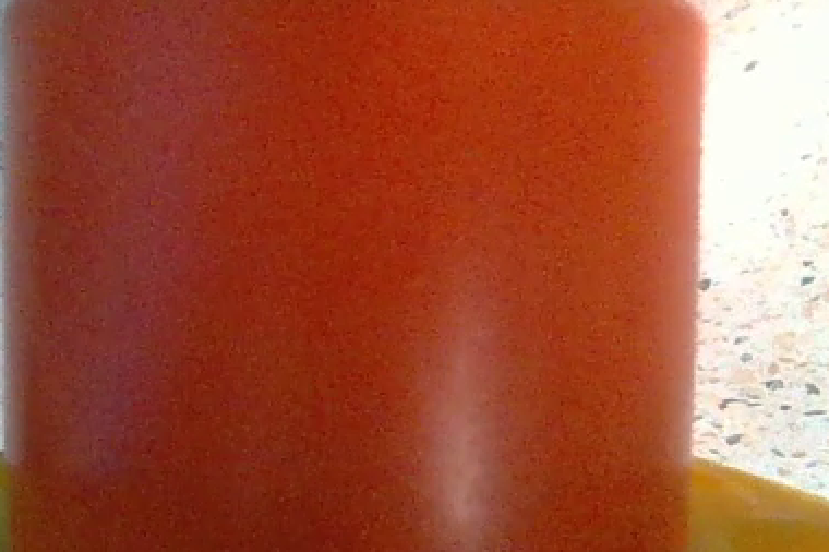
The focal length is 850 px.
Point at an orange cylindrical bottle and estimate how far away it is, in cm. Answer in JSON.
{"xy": [347, 238], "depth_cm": 4.9}
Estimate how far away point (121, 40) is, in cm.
5.1
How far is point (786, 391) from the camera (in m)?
0.137
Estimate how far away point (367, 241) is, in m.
0.049
